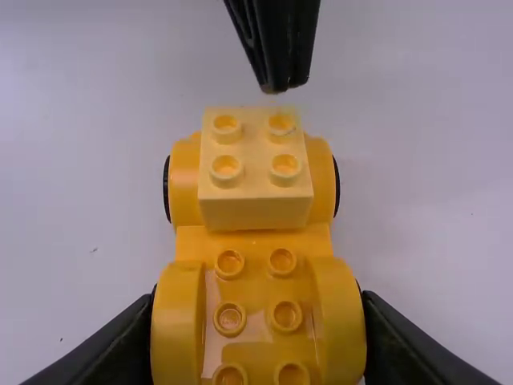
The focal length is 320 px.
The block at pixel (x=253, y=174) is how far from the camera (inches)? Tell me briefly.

The block at pixel (x=253, y=174) sits 3.5in from the camera.

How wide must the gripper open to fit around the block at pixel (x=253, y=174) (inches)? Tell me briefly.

Side to side, the width of the block at pixel (x=253, y=174) is about 1.2in.

